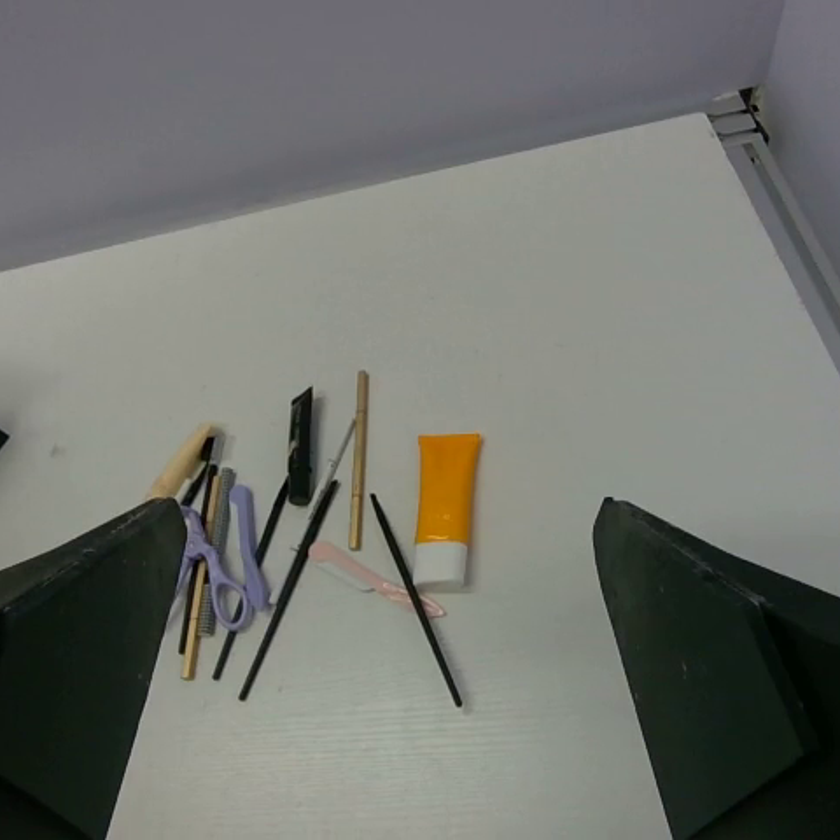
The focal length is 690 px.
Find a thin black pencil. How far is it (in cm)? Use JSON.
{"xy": [384, 524], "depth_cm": 48.2}
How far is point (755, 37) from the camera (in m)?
0.613
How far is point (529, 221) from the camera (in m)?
0.610
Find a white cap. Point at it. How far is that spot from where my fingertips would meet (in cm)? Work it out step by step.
Where the fingertips would meet: at (384, 513), depth ≈ 14.9 cm
White cap: at (438, 560), depth ≈ 44.5 cm
Forward = object depth - fingertip depth = 44.5 - 14.9 = 29.6 cm
Right of the fingertips ≈ 3.5 cm
Down from the fingertips ≈ 7.2 cm
Distance = √(forward² + right² + down²) = √(29.6² + 3.5² + 7.2²) = 30.7 cm
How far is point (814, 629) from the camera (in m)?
0.075
